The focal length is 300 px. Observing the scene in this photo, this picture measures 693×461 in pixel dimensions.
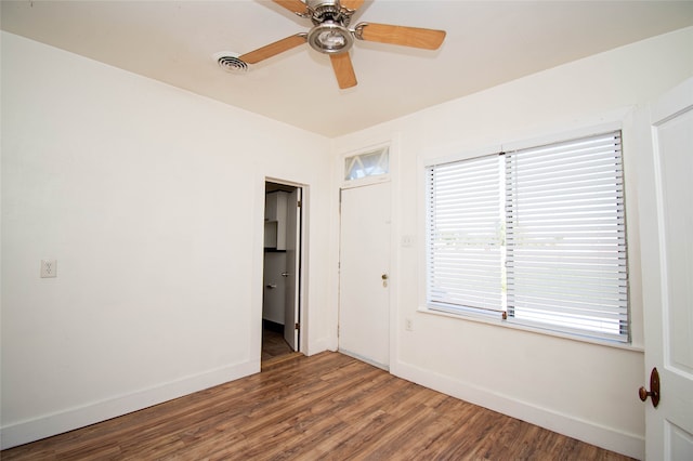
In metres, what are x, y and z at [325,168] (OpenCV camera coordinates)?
(-0.28, -0.84, 4.02)

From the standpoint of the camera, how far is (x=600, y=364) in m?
2.08

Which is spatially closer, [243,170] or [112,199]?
[112,199]

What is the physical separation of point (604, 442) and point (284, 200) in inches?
169

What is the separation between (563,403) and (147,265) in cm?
346

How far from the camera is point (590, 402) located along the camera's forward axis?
2.10 m

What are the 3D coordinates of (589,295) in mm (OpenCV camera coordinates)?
(1747, 471, 2152)

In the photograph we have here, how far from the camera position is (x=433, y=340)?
9.64ft

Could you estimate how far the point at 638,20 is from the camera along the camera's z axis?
185 centimetres

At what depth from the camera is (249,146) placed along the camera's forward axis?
3.25 meters

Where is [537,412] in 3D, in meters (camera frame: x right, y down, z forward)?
(1.46, 1.40, 2.29)

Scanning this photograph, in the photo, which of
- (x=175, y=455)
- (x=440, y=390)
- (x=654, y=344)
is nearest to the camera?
(x=654, y=344)

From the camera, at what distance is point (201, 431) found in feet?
7.20

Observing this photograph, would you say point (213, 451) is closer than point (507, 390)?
Yes

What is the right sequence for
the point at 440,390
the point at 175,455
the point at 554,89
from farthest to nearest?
the point at 440,390, the point at 554,89, the point at 175,455

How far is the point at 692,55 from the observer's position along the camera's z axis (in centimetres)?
187

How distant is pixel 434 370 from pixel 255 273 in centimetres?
207

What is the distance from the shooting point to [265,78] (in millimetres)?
2557

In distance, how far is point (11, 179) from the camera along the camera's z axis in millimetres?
2039

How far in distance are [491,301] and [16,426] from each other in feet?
11.8

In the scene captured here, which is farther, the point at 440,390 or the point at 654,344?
the point at 440,390

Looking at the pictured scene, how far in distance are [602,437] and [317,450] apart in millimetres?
1933

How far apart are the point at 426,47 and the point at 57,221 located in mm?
2769
